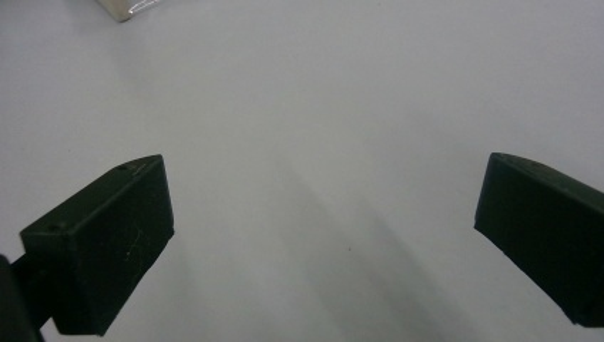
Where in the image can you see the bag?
(124, 6)

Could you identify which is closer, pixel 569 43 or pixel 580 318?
pixel 580 318

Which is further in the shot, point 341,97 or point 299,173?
point 341,97

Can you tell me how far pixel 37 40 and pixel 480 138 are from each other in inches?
13.30

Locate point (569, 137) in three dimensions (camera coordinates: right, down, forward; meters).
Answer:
(0.137, -0.017, 0.157)

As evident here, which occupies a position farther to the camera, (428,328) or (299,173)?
(299,173)

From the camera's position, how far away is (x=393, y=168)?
0.521 ft

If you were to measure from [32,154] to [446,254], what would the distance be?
0.788 feet

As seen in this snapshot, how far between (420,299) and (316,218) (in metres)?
0.056

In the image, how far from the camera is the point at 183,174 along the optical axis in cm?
17.0

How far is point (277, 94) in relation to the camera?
19.5cm

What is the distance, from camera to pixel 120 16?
251 mm

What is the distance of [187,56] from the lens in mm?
224

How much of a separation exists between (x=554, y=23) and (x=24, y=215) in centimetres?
34.2

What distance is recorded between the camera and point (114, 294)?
0.212 feet

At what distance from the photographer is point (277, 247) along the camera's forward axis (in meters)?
0.144

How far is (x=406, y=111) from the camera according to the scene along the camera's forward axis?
0.581ft

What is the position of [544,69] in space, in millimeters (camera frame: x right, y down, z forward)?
(145, -61, 183)
